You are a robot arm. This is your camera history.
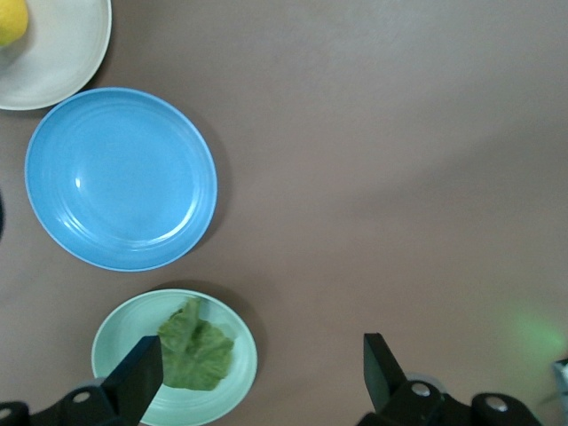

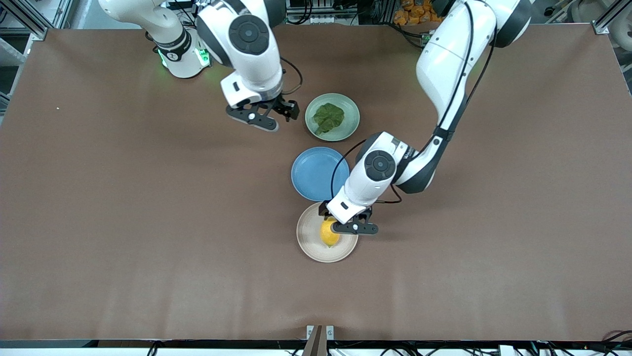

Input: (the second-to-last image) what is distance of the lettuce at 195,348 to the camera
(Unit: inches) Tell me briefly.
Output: Measured from the camera, the lettuce at 195,348 is 17.1 inches away.
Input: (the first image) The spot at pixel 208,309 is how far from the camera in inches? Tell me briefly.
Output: In camera coordinates, the spot at pixel 208,309 has a depth of 16.8 inches.
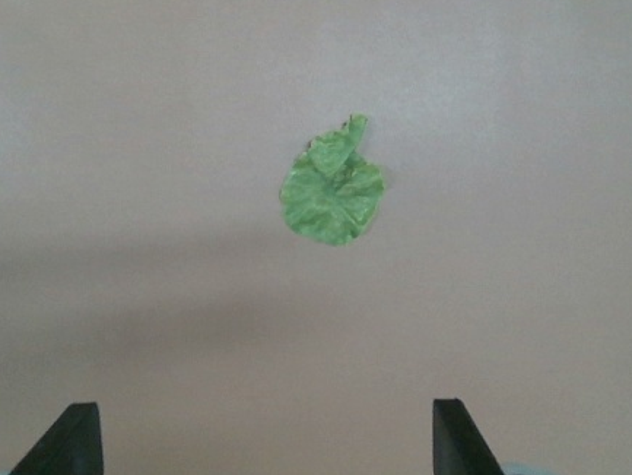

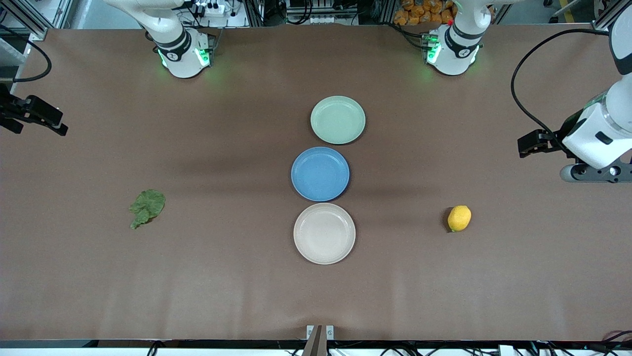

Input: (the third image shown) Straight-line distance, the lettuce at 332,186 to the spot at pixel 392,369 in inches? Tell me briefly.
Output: The 3D distance between the lettuce at 332,186 and the spot at pixel 392,369 comes to 8.6 inches.
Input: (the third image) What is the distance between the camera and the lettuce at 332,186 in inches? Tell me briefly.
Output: Measured from the camera, the lettuce at 332,186 is 24.0 inches away.
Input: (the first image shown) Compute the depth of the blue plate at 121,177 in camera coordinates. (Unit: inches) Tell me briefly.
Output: The estimated depth of the blue plate at 121,177 from the camera is 15.1 inches.
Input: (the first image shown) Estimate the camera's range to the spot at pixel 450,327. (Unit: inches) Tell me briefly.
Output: The distance from the camera to the spot at pixel 450,327 is 18.5 inches.
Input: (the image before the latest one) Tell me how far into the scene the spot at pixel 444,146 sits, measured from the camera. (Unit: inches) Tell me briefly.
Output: From the lens, the spot at pixel 444,146 is about 24.0 inches away.
